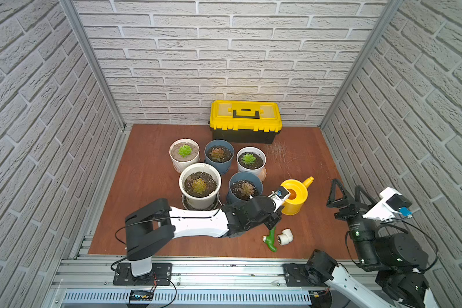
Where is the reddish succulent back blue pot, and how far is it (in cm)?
(217, 153), 96.4 cm
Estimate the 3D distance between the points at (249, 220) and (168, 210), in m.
0.24
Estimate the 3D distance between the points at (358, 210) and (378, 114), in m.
0.55
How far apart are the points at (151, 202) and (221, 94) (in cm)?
76.8
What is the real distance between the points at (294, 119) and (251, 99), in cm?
31.4
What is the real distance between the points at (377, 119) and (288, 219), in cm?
54.5
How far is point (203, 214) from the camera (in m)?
0.54
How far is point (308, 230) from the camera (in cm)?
86.0
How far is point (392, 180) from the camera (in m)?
0.78
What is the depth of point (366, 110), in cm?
91.5
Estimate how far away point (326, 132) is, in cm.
124.6
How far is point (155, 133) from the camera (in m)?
1.19
